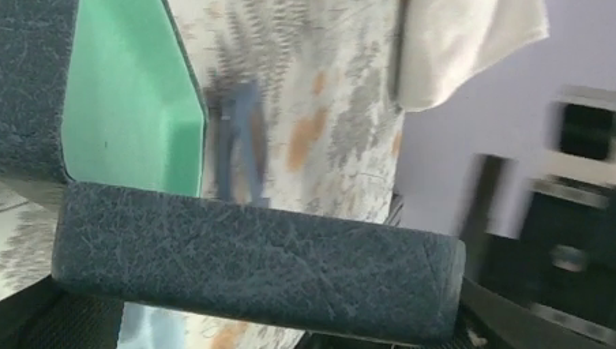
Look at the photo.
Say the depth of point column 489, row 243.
39.6cm, roughly.
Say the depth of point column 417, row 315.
9.3cm, roughly.
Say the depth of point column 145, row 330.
30.6cm, roughly.
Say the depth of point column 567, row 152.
40.5cm, roughly.
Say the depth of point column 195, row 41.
30.5cm, roughly.
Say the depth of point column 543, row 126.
82.8cm, roughly.
